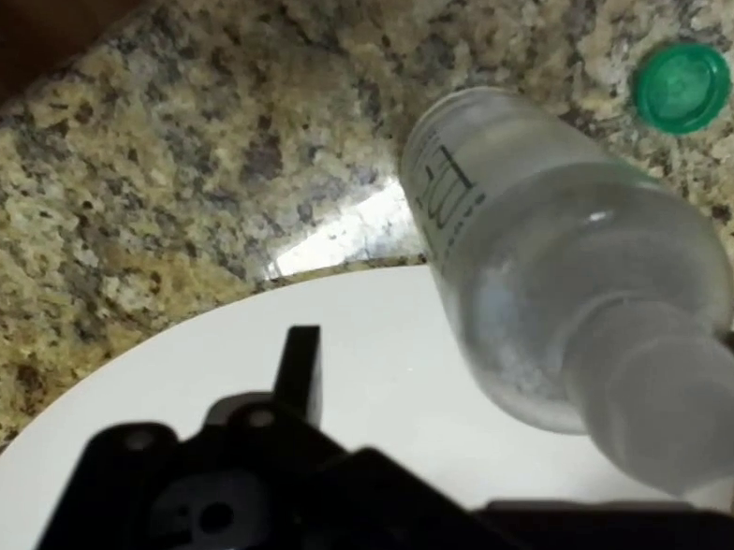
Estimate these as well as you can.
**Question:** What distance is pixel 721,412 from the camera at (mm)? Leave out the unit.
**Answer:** 111

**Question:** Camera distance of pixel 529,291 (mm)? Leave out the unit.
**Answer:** 139

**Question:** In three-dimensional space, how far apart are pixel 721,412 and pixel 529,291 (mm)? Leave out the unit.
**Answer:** 42

